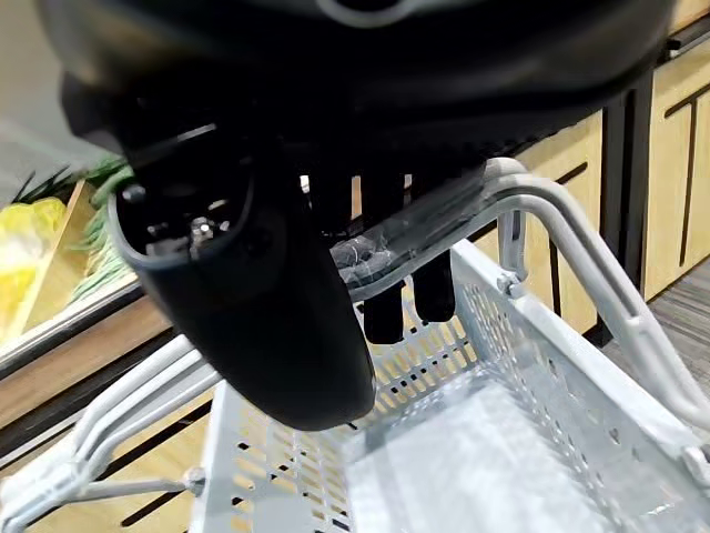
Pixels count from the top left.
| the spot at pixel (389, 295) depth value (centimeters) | 10.7 |
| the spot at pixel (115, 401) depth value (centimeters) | 12.1 |
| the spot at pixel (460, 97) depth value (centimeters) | 5.2 |
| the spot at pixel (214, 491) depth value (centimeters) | 22.4 |
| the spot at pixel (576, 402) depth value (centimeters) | 19.0 |
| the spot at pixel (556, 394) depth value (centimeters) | 21.8 |
